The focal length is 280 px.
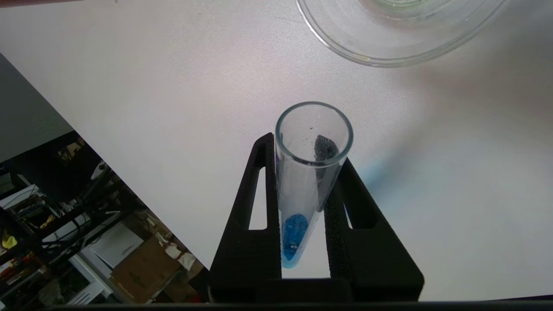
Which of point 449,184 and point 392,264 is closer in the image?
point 392,264

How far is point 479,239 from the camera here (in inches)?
7.24

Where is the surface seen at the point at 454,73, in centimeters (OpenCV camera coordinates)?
(9.6, -4.2, 14.6)

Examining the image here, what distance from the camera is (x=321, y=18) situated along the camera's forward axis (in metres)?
0.134

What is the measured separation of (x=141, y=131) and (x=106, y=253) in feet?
7.395

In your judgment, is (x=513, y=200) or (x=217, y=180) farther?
(x=217, y=180)

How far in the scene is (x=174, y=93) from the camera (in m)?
0.263

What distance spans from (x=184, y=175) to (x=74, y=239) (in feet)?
5.649

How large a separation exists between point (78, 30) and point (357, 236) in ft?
1.147

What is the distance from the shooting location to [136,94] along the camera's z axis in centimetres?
29.5

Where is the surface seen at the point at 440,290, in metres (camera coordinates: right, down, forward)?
(0.133, 0.109, 0.220)

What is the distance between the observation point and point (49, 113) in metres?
0.683

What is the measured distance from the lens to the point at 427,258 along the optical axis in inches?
8.34

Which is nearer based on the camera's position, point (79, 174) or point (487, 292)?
point (487, 292)

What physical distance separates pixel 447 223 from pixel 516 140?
0.070 m

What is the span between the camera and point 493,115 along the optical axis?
0.147m

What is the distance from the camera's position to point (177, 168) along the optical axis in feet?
1.065

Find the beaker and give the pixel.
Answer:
(389, 48)
